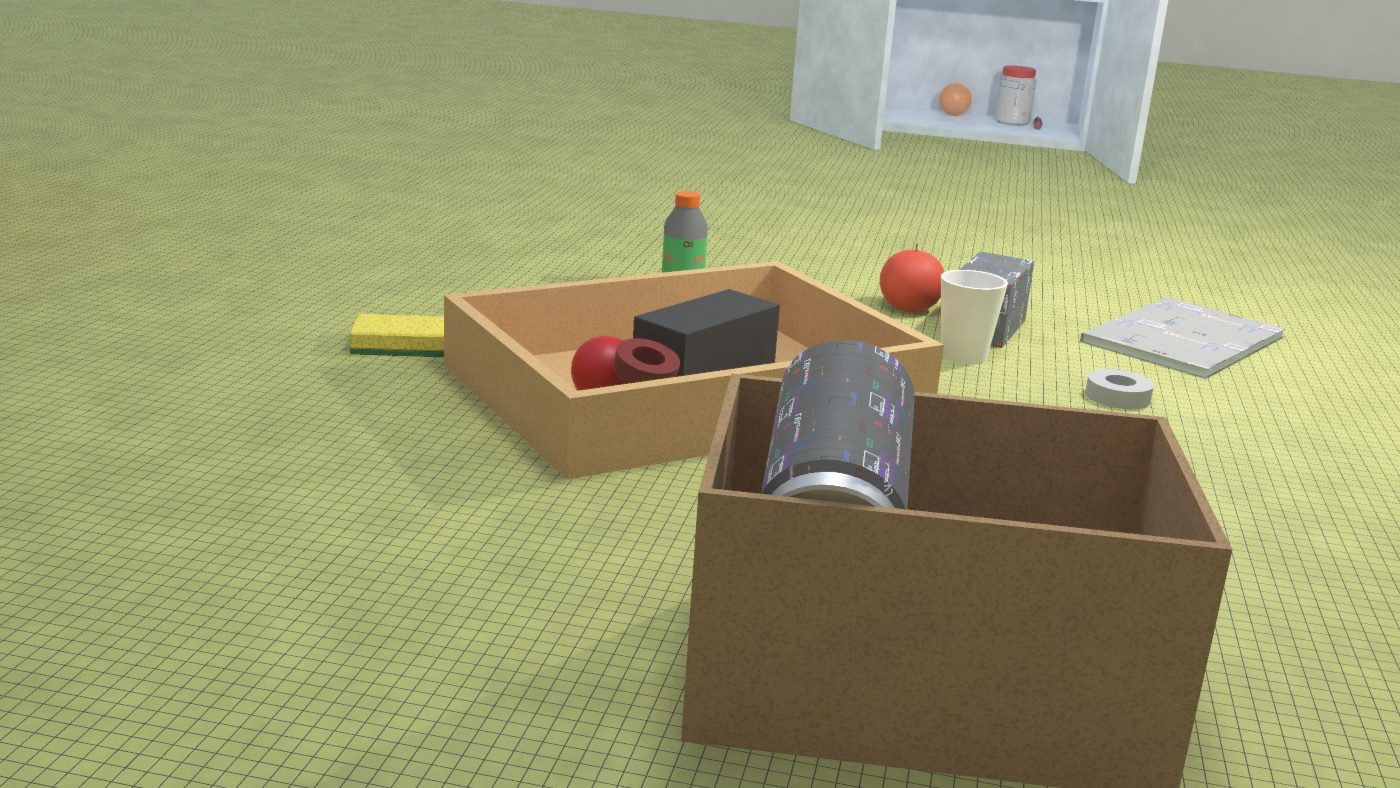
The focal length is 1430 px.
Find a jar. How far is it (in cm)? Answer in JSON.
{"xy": [843, 427], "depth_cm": 85.2}
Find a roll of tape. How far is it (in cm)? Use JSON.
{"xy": [644, 361], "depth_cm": 134.9}
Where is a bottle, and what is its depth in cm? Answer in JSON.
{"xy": [685, 235], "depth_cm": 170.0}
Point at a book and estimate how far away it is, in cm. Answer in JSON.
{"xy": [1183, 337], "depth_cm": 167.0}
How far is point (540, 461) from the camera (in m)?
1.258
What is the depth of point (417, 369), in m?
1.449
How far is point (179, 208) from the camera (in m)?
1.962
